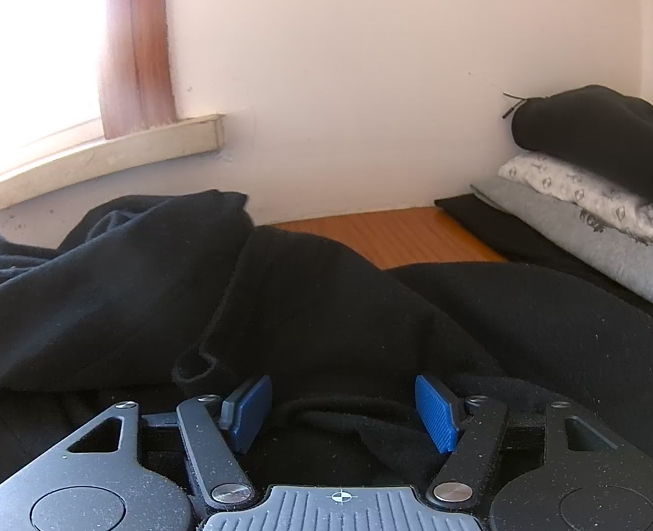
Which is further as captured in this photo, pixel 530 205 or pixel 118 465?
pixel 530 205

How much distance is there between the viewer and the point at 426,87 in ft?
1.053

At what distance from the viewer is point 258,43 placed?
288 mm

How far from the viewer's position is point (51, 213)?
0.283m

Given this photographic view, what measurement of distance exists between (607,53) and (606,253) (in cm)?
29.6

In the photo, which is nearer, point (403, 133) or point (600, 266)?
point (600, 266)

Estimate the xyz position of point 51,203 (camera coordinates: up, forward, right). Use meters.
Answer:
(0.062, 0.279, -0.254)

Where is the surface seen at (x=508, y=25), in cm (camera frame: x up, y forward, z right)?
(24.5, 29.4, 17.7)

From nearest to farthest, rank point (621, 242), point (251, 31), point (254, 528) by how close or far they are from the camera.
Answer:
point (254, 528) → point (621, 242) → point (251, 31)

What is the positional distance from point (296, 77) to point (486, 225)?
0.695 ft

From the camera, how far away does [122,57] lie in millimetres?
258

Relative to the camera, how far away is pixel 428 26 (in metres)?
0.294

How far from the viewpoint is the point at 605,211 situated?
233 mm

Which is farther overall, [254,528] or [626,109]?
[626,109]

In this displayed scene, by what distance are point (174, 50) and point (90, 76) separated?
0.081 metres

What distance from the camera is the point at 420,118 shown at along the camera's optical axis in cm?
33.4

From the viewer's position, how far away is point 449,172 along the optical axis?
1.179 feet

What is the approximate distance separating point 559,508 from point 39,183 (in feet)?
1.286

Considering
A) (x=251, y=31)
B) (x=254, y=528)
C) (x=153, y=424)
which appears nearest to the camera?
(x=254, y=528)

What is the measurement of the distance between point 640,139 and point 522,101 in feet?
0.495

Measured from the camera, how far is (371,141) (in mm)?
339

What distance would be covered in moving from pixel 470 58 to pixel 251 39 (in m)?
0.204

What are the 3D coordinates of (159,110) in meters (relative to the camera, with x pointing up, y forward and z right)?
(0.138, 0.293, -0.147)
